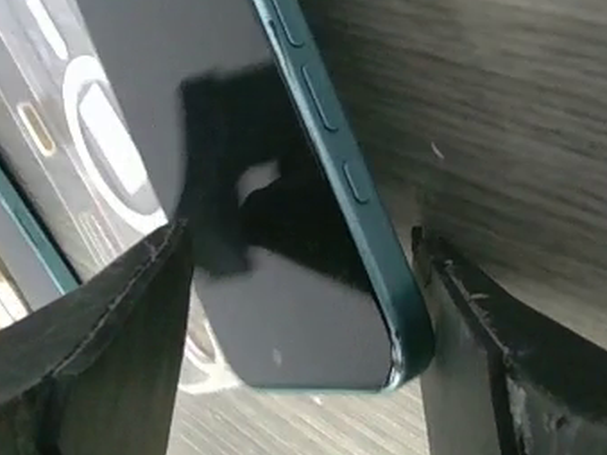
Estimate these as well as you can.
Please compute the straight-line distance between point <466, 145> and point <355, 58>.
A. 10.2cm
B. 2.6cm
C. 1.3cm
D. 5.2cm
B
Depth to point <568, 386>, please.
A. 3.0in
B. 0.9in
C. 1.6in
A
